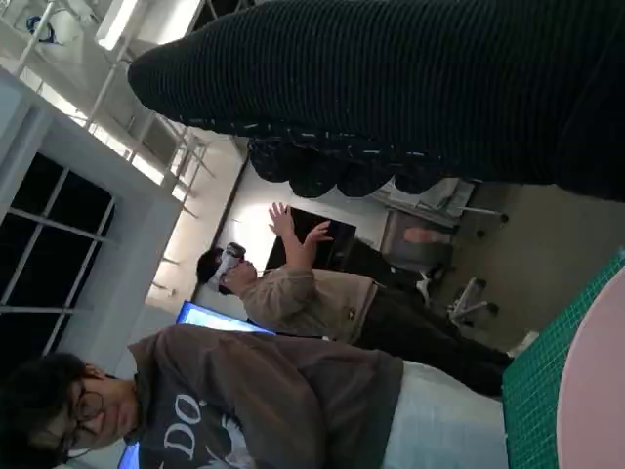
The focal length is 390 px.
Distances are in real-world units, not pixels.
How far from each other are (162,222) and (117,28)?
1.552 metres

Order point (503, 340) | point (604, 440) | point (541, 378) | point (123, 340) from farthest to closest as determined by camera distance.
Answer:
point (123, 340) > point (503, 340) > point (541, 378) > point (604, 440)

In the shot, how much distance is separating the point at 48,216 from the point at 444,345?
2.628 m

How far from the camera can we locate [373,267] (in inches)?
107.38

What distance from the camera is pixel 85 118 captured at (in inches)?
109.90

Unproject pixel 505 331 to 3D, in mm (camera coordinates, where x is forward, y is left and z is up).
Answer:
(2278, -1129, -574)

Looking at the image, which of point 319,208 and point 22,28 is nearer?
point 22,28

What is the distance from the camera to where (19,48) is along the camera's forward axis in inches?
89.50

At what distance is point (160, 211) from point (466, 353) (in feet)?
8.898

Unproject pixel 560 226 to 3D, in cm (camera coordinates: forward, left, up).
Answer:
(211.2, -134.4, 3.7)

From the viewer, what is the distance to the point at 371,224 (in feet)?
13.834

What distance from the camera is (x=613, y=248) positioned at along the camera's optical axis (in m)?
1.634

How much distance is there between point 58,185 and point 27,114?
0.920 metres

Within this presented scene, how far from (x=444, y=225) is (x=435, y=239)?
0.181 meters

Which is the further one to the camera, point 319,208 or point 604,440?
point 319,208

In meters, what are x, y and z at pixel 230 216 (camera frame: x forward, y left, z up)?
(4.314, 0.883, 0.182)

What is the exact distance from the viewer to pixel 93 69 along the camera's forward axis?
8.782 ft

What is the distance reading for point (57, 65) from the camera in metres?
2.498

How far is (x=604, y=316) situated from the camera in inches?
9.82

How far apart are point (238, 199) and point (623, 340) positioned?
4220 millimetres

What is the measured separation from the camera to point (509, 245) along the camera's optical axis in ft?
8.698

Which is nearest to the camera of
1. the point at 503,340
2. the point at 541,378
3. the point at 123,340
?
the point at 541,378

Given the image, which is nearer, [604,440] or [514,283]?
[604,440]
